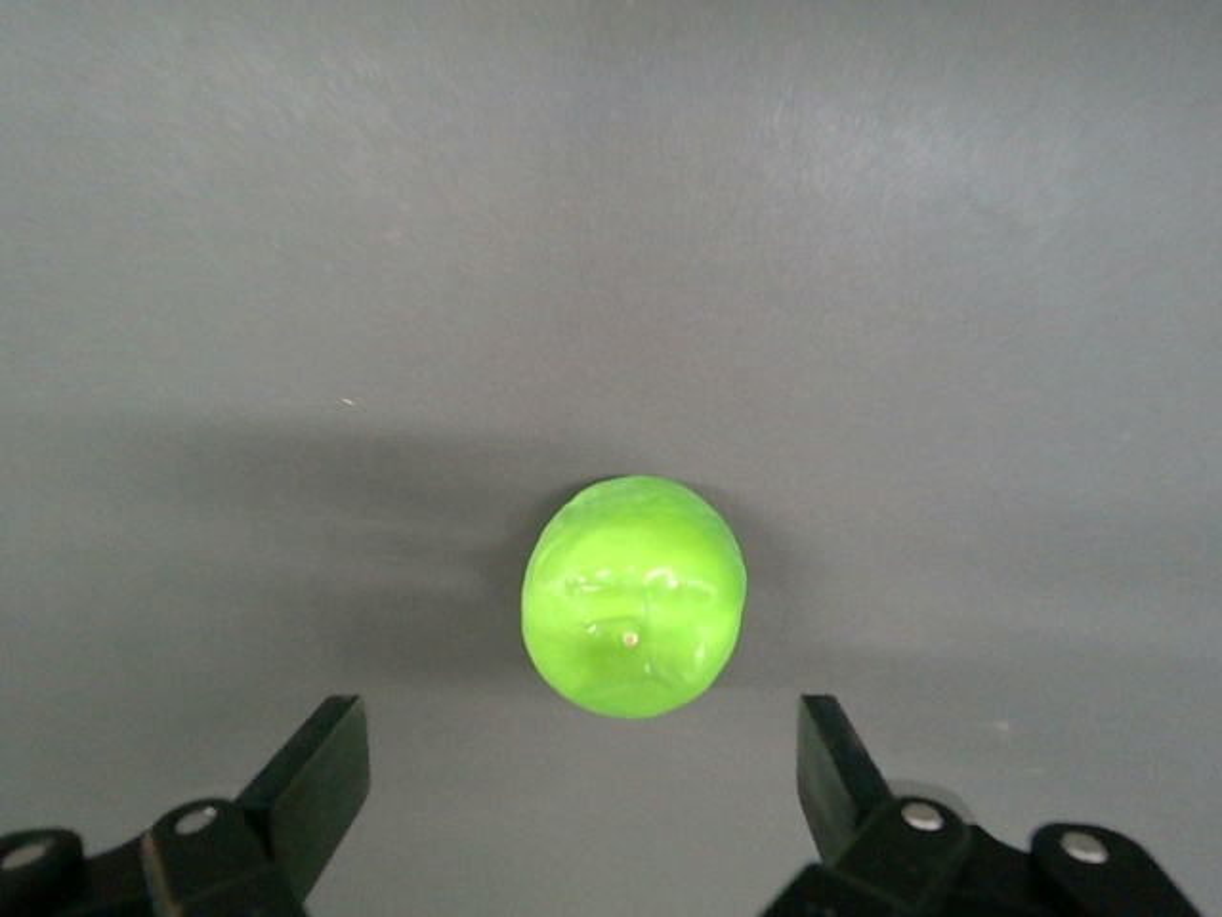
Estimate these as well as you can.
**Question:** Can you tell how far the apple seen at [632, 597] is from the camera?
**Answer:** around 9.0 inches

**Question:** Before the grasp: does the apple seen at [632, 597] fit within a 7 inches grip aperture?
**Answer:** yes

